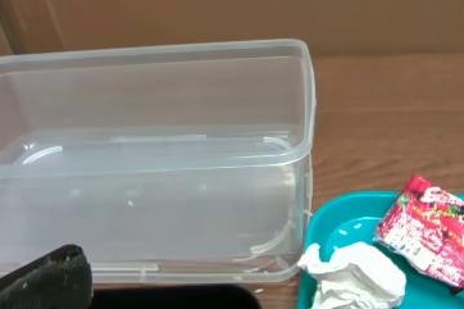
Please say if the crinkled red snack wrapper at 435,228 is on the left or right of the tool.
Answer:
right
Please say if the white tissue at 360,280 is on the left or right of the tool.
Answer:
right
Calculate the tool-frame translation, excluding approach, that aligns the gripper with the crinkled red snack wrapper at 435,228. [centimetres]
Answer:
right by 10.3 centimetres; down by 12.4 centimetres
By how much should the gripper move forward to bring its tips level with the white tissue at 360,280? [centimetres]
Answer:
10.9 centimetres
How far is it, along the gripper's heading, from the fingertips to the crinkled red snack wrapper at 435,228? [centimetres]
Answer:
15.8 centimetres
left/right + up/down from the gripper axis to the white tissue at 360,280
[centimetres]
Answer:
right by 4.3 centimetres; down by 12.0 centimetres
